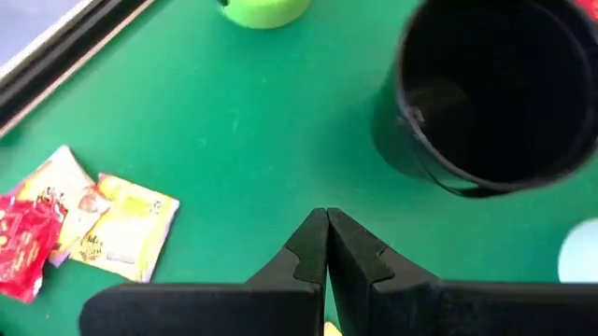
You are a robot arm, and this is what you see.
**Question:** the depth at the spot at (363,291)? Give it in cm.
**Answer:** roughly 6 cm

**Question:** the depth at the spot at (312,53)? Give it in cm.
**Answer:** roughly 31 cm

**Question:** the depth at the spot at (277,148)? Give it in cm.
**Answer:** roughly 29 cm

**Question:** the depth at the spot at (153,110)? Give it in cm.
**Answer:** roughly 29 cm

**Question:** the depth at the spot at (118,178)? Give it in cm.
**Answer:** roughly 28 cm

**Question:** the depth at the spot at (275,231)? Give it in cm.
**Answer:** roughly 28 cm

